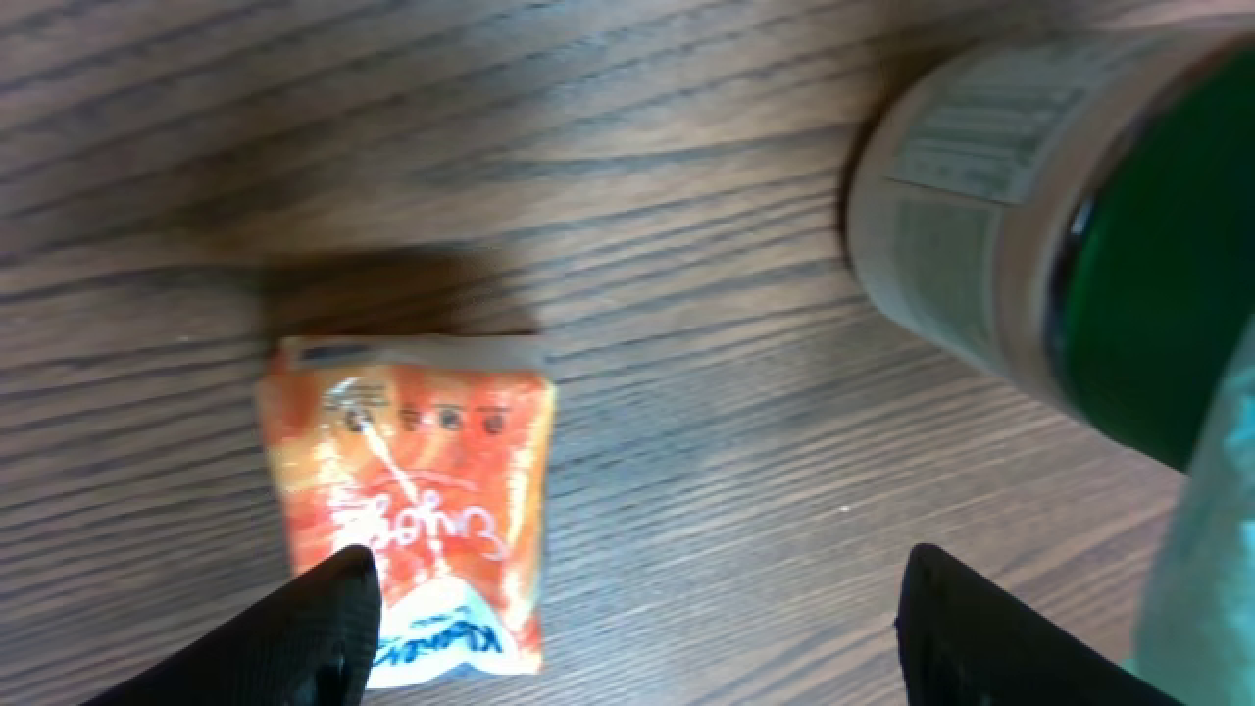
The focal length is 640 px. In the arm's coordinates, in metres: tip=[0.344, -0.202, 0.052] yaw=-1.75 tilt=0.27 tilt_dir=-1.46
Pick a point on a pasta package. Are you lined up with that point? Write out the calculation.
Pasta package: at (406, 420)
Going straight down, the gripper lands at: (560, 404)
Gap right in the picture ≈ -0.031 m
Gap up in the picture ≈ 0.015 m (measured parallel to the ground, though from here the point appears below the landing spot)
Picture right, in the arm's axes = (cos(yaw), sin(yaw)) = (cos(-1.75), sin(-1.75)) = (-0.178, -0.984)
Picture up, in the arm's axes = (-sin(yaw), cos(yaw)) = (0.984, -0.178)
Move = gap right * picture right + gap up * picture up = -0.031 * (-0.178, -0.984) + 0.015 * (0.984, -0.178) = (0.020, 0.028) m
Target = tip + move = (0.344, -0.202) + (0.020, 0.028) = (0.364, -0.174) m
Distance to move = sqrt(0.020^2 + 0.028^2) = 0.034 m
Lined up (within 0.02 m)? 0.034 >= 0.02, so no
